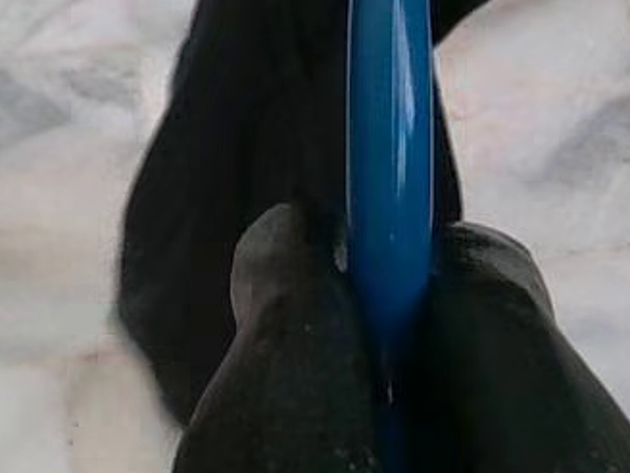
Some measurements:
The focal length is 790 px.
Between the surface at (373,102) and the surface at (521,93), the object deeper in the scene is the surface at (521,93).
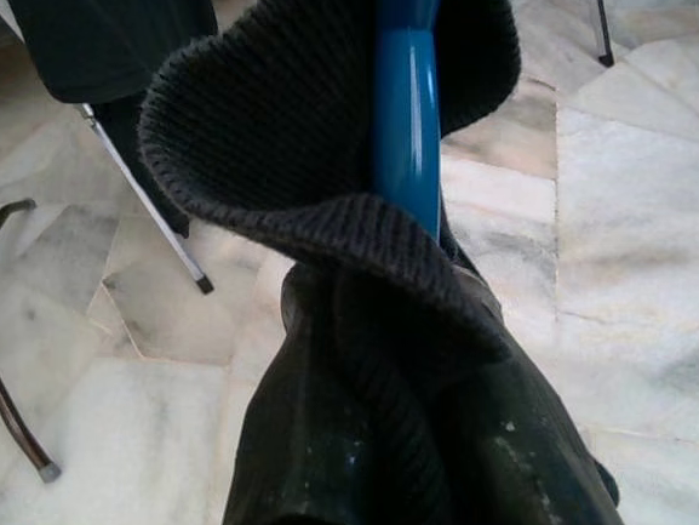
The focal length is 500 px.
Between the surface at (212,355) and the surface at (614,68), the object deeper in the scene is the surface at (614,68).
